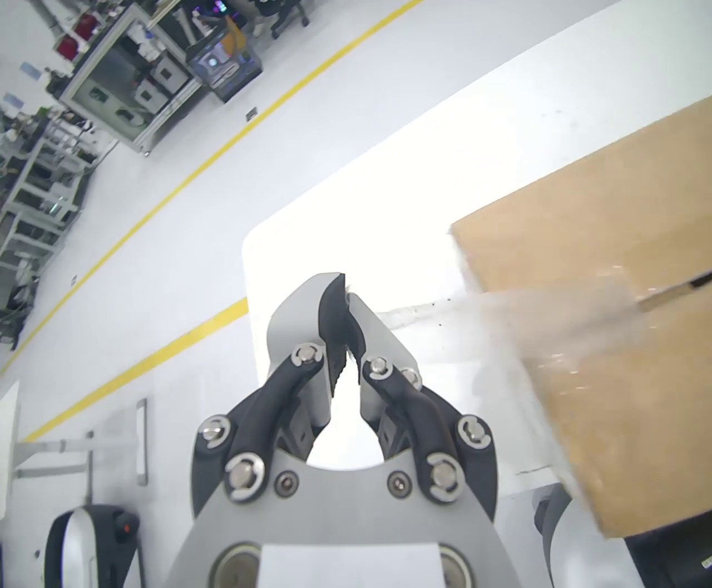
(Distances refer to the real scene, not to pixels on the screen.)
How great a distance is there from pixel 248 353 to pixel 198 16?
2.84 metres

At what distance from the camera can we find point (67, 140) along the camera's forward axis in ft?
10.62

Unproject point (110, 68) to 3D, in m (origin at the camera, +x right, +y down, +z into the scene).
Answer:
(-2.222, -2.142, 2.225)

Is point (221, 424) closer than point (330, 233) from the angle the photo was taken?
Yes

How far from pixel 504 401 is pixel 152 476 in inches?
75.07

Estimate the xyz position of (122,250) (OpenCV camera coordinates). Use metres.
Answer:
(-2.109, -0.432, 2.398)

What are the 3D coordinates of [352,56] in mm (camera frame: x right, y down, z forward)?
(37, -1562, 1652)

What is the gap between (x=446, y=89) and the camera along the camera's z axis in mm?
1252

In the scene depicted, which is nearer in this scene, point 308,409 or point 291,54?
point 308,409

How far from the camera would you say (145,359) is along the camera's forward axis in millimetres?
1751

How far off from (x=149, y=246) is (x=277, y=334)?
104.82 inches

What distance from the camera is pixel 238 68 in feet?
6.89

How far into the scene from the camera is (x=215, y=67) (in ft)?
6.77

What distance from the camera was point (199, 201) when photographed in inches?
78.43

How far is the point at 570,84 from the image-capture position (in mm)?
379

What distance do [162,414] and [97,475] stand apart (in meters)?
0.83

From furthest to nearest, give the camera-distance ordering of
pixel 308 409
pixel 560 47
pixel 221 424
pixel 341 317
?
pixel 560 47, pixel 341 317, pixel 308 409, pixel 221 424

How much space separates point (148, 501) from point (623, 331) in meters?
2.08

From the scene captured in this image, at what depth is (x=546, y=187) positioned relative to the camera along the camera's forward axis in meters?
0.20

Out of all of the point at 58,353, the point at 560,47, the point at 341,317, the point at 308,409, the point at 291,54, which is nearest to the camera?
the point at 308,409

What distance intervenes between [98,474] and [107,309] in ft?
4.24

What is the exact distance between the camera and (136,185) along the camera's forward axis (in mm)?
2695

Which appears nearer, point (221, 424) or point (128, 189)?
point (221, 424)
